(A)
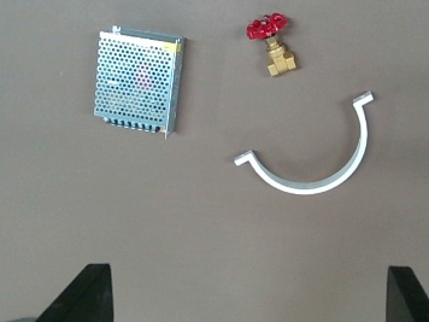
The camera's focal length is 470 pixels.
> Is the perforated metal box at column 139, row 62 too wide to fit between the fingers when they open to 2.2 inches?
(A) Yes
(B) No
A
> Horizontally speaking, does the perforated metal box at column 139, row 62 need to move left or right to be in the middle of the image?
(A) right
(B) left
A
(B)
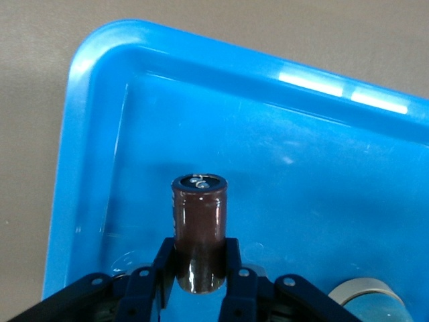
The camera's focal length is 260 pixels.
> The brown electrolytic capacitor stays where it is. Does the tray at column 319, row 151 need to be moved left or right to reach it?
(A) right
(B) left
B
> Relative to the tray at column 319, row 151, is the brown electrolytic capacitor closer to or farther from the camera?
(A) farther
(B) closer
B
